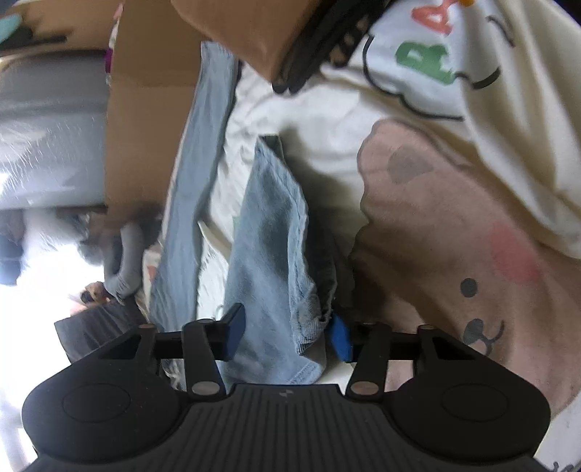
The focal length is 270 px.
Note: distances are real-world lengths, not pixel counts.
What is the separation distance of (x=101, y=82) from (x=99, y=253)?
68.4 centimetres

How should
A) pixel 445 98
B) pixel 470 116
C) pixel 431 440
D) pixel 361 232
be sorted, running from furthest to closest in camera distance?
pixel 361 232, pixel 445 98, pixel 470 116, pixel 431 440

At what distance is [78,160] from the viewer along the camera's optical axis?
604mm

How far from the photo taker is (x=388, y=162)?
150mm

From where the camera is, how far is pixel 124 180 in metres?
0.724

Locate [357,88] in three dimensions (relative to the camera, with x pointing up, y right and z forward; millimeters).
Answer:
(105, 45, 152)

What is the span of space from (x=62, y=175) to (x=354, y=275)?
919 mm

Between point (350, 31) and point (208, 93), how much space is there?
0.362m

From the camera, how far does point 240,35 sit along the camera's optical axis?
0.558 feet

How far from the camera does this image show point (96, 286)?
91.9 centimetres

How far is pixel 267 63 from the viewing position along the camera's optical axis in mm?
174

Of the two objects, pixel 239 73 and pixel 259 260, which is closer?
pixel 259 260

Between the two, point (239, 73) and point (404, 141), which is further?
point (239, 73)

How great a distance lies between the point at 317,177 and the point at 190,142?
409 mm

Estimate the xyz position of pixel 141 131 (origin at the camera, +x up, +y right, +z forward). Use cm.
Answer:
(29.6, -37.8, 57.1)

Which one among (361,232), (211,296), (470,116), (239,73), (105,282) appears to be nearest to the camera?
(470,116)

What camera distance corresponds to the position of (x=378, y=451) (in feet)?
0.124

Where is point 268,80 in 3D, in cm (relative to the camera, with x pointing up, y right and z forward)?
(13.4, -1.7, 18.8)

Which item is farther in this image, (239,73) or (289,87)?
(239,73)

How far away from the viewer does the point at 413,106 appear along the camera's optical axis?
0.130 metres

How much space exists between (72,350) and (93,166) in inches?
27.85

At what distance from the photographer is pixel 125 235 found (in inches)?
32.99

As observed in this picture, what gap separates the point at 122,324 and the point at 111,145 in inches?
25.36
